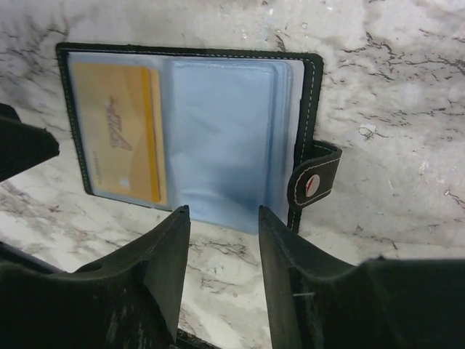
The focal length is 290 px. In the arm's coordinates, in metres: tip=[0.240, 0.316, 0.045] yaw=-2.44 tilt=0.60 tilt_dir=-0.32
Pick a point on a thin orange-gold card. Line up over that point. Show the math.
Thin orange-gold card: at (117, 96)
Spot straight below the gripper: (236, 198)
Offset right in the picture ≈ -0.072 m
Offset up in the picture ≈ 0.057 m
Picture right, in the arm's axes = (cos(yaw), sin(yaw)) = (cos(-2.44), sin(-2.44)) = (-0.764, -0.645)
Picture up, in the arm's axes = (-sin(yaw), cos(yaw)) = (0.645, -0.764)
Move = offset right × picture right + offset up × picture up = -0.072 × (-0.764, -0.645) + 0.057 × (0.645, -0.764) = (0.092, 0.003) m
Target = tip + move = (0.240, 0.316) + (0.092, 0.003) = (0.332, 0.319) m
Length of the move = √(0.092² + 0.003²) = 0.092 m
Lined up before the move (within 0.02 m)? 0.092 ≥ 0.02, so no
